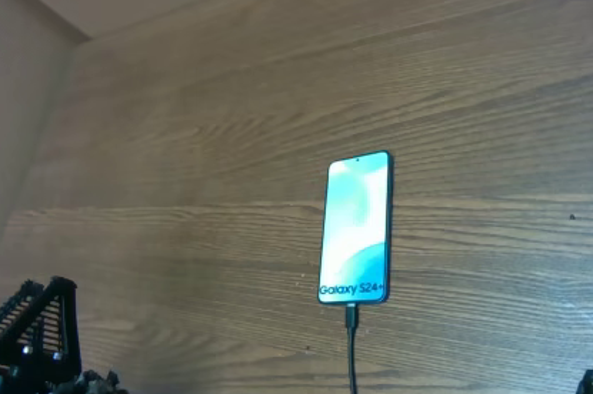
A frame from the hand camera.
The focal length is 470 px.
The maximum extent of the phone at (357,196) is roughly 157 millimetres.
